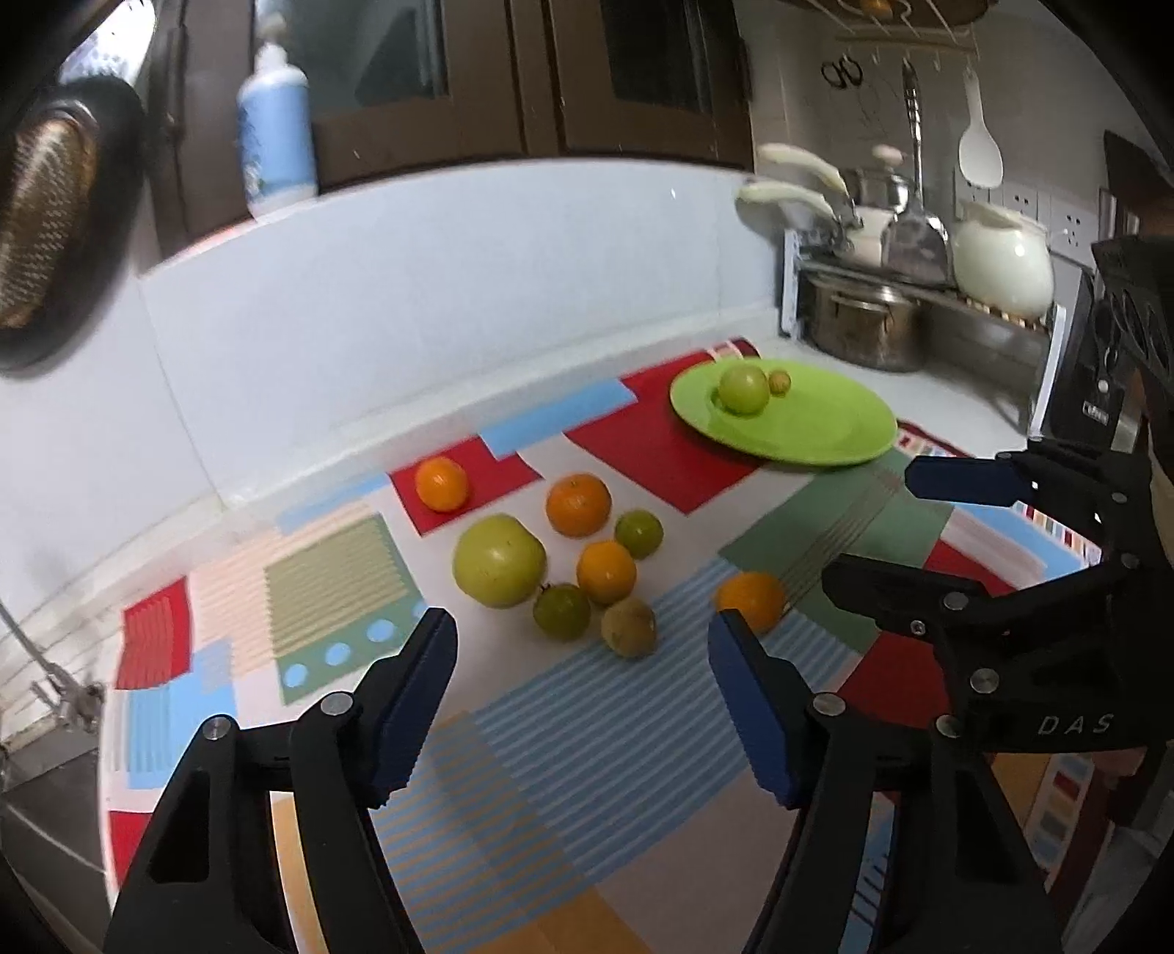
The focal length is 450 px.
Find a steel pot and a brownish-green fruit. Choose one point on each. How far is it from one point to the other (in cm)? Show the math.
Steel pot: pixel (870, 326), depth ≈ 45.8 cm
Brownish-green fruit: pixel (560, 607), depth ≈ 21.9 cm
Offset in the image plane ≈ 46.5 cm
Depth offset = 45.8 - 21.9 = 23.9 cm
Straight-line distance = √(offset in the image plane² + depth offset²) = √(46.5² + 23.9²) = 52.3 cm
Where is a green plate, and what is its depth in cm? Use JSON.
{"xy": [829, 422], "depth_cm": 37.5}
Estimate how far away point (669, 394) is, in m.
0.44
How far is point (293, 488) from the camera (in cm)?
31.2
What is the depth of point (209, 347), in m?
0.23
